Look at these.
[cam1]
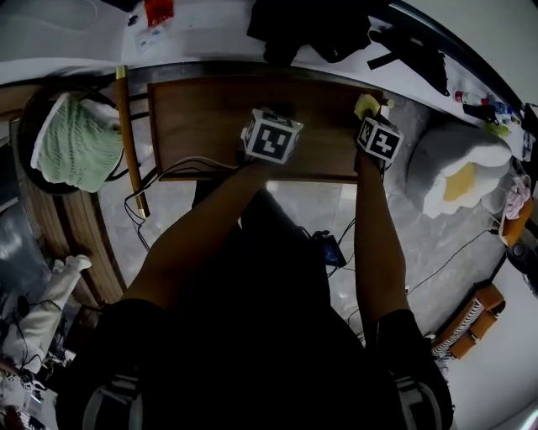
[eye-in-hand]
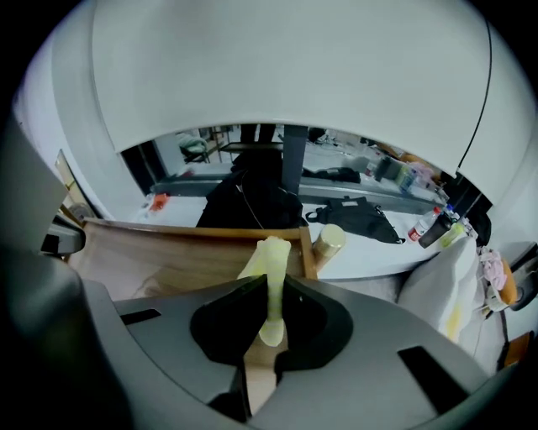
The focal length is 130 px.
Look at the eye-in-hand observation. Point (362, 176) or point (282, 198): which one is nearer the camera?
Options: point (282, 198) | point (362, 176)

point (282, 198)

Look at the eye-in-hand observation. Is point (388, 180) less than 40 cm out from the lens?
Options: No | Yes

No

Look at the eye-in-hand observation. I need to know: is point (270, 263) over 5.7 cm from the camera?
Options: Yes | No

Yes

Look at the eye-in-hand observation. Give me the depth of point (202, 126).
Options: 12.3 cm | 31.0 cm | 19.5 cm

31.0 cm

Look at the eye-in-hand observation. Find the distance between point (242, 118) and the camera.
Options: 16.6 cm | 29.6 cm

29.6 cm

